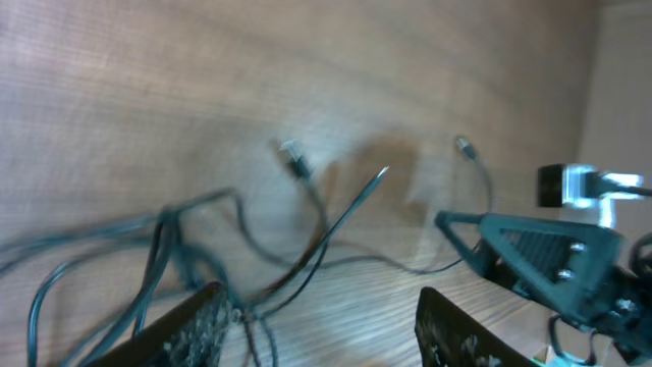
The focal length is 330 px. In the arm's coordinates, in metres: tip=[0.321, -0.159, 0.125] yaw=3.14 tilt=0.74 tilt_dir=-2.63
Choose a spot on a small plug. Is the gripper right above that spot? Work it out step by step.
Small plug: pixel (290, 151)
Going straight down, the gripper lands at: (182, 215)
Gap right in the image ≈ 0.079 m
Gap up in the image ≈ 0.040 m
Image right, in the arm's axes = (cos(yaw), sin(yaw)) = (cos(3.14), sin(3.14)) = (-1.000, 0.002)
Image up, in the arm's axes = (-sin(yaw), cos(yaw)) = (-0.002, -1.000)
Move = gap right × image right + gap up × image up = 0.079 × (-1.000, 0.002) + 0.040 × (-0.002, -1.000) = (-0.079, -0.040) m
Goal = tip + move = (0.321, -0.159) + (-0.079, -0.040) = (0.242, -0.199) m
Length of the move = √((-0.079)² + (-0.040)²) = 0.089 m
Lined up (within 0.02 m)? 0.089 ≥ 0.02, so no
